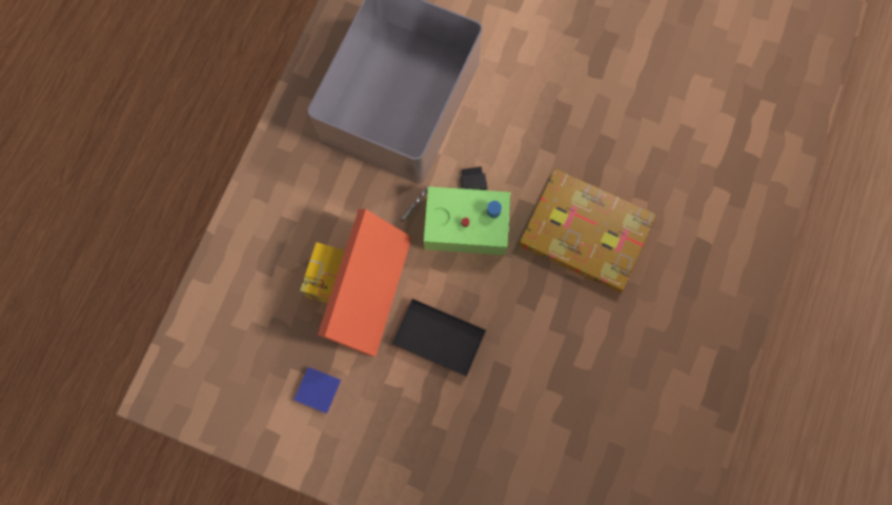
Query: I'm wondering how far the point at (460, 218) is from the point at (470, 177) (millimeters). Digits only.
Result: 84
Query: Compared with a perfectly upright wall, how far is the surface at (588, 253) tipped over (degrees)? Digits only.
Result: 90
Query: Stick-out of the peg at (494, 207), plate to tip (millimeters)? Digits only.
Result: 20
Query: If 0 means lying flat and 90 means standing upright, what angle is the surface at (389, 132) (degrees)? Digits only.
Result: 0
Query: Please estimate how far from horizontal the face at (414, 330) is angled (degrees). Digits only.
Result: 0
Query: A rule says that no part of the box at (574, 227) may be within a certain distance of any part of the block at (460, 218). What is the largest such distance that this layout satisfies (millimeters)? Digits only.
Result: 18
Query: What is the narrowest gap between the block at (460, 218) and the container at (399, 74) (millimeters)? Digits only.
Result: 24
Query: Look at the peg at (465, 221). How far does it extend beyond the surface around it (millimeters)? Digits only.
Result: 11
